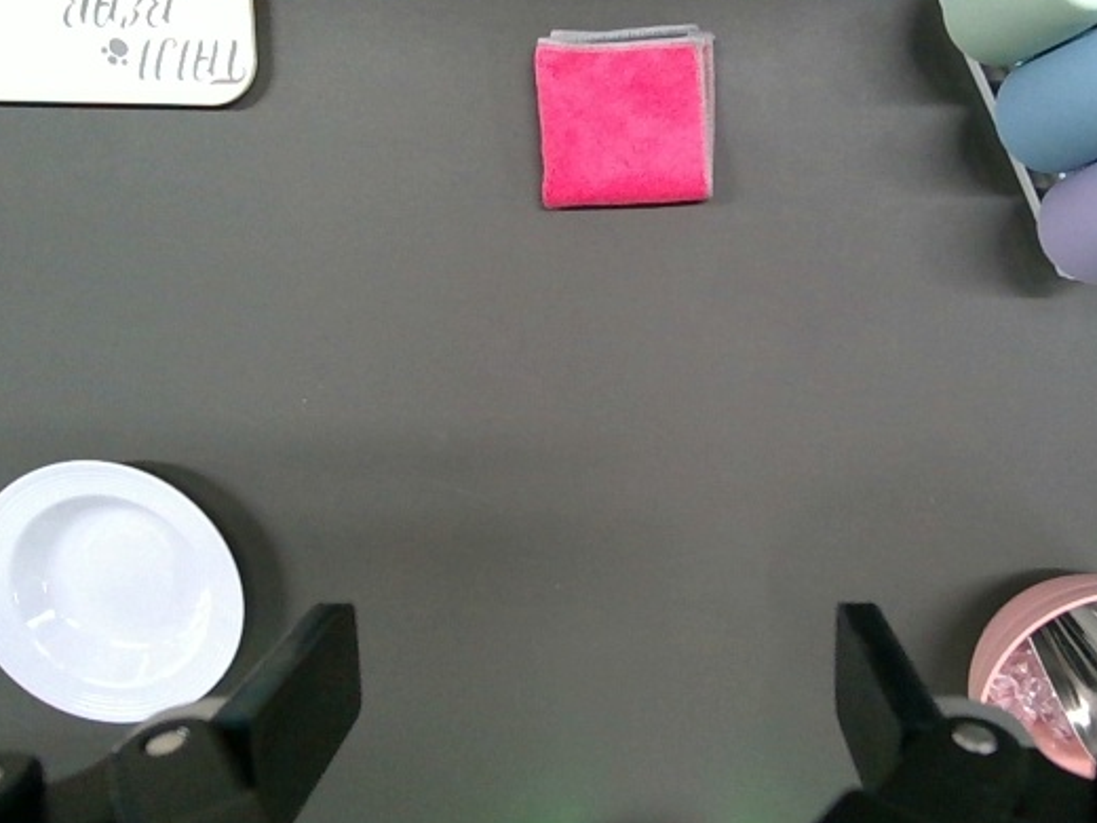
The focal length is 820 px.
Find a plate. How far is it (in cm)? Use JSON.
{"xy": [106, 594], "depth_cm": 65.9}
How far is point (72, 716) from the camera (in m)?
0.693
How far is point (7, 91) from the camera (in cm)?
59.9
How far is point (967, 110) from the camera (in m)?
0.579
